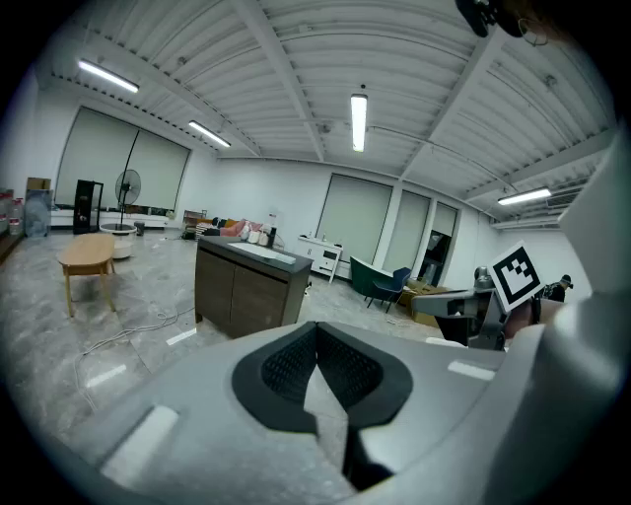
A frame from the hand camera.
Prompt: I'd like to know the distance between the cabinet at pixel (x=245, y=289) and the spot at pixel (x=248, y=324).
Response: Roughly 0.25 meters in a straight line.

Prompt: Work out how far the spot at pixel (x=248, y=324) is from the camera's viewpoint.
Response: Somewhere near 0.89 meters.

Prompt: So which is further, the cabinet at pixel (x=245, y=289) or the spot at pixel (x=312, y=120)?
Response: The spot at pixel (x=312, y=120) is the farther one.

